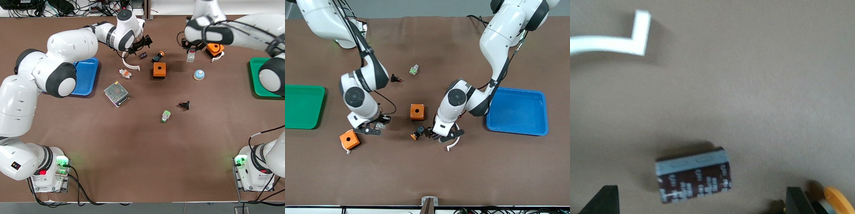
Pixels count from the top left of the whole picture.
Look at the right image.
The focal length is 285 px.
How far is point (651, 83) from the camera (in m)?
0.192
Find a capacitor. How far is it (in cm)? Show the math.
Position in the image: (694, 175)
Edge pixels: (657, 182), (729, 168)
Apparent span = sqrt((729 - 657)**2 + (182 - 168)**2) = 73 px
Real span ~ 4.6 cm
Depth = focal length * real span / apparent span = 285 * 4.6 / 73 = 18.0 cm
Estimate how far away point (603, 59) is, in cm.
18.3
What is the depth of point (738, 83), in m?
0.207
